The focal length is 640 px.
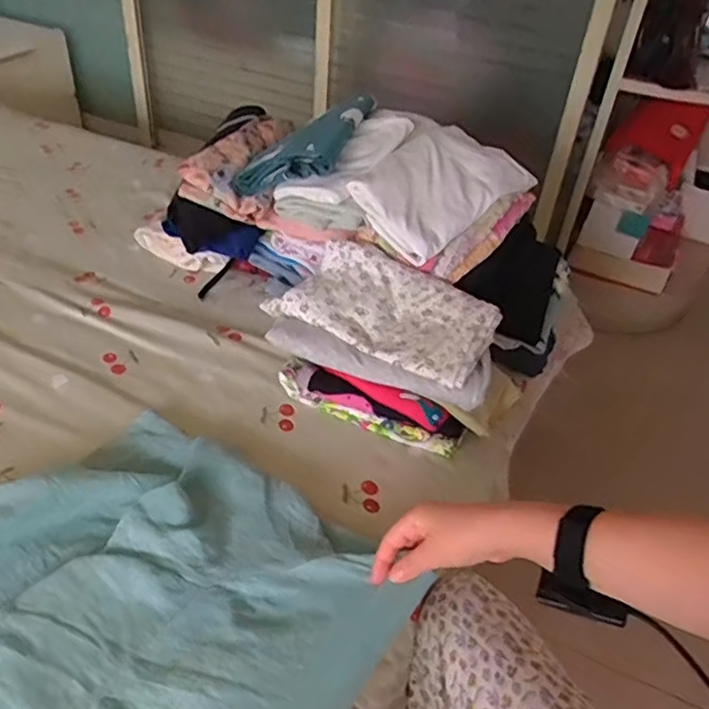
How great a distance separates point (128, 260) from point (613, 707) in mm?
1161

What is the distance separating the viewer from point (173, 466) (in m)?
0.712

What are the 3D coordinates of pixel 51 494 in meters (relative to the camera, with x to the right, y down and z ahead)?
(-0.307, 0.142, 0.646)

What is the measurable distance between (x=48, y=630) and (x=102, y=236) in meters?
0.743

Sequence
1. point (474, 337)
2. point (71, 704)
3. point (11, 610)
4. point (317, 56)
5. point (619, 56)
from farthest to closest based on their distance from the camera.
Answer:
point (317, 56), point (619, 56), point (474, 337), point (11, 610), point (71, 704)

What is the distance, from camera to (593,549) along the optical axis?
0.474 metres

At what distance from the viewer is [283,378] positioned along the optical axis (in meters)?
0.817

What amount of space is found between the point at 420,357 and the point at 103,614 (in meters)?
0.430

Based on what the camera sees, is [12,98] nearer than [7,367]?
No

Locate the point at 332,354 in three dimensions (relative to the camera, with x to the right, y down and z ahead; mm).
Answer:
(-27, -1, 787)

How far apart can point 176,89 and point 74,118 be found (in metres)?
0.367

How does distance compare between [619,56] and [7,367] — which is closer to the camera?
[7,367]

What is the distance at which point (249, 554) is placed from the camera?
618 millimetres

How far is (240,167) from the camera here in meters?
0.966

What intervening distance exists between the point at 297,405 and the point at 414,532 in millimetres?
289

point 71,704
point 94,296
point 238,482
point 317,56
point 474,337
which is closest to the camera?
point 71,704

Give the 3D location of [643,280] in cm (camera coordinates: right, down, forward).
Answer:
(87.4, -22.4, 193.5)

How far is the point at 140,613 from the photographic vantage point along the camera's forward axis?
0.572 meters

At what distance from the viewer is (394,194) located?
86.5cm

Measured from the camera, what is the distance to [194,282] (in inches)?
40.94

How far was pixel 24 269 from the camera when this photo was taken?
1008 mm

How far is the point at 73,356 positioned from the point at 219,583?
0.422m
